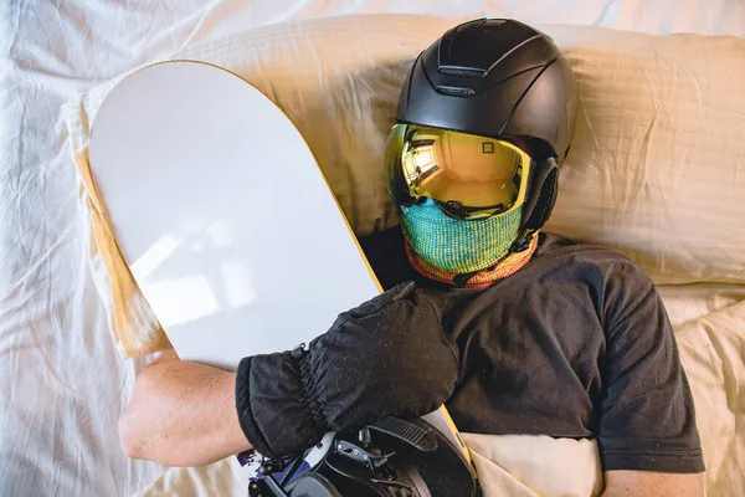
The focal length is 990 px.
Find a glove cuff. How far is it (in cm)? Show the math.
Pixel: (276, 405)
Opposite edges: (258, 355), (292, 454)
Apparent size = √((292 − 258)² + (454 − 355)²) = 105 px
Real size ≈ 11.9 cm
Depth = focal length × real size / apparent size = 990 × 11.9 / 105 = 112.2 cm
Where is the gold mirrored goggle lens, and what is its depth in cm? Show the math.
Pixel: (463, 170)
Opposite edges: (396, 154), (525, 189)
Apparent size = √((525 − 396)² + (189 − 154)²) = 134 px
Real size ≈ 17.0 cm
Depth = focal length × real size / apparent size = 990 × 17.0 / 134 = 125.6 cm
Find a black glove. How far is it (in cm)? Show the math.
Pixel: (348, 374)
Opposite edges: (241, 421), (442, 334)
Apparent size = √((442 − 241)² + (421 − 334)²) = 219 px
Real size ≈ 25.2 cm
Depth = focal length × real size / apparent size = 990 × 25.2 / 219 = 113.9 cm
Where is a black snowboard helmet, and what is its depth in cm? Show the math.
Pixel: (496, 103)
Opposite edges: (441, 39), (555, 198)
Apparent size = √((555 − 441)² + (198 − 39)²) = 196 px
Real size ≈ 24.5 cm
Depth = focal length × real size / apparent size = 990 × 24.5 / 196 = 123.8 cm
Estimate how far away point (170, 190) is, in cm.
130.5
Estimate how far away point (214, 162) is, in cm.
130.7
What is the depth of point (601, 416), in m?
1.271
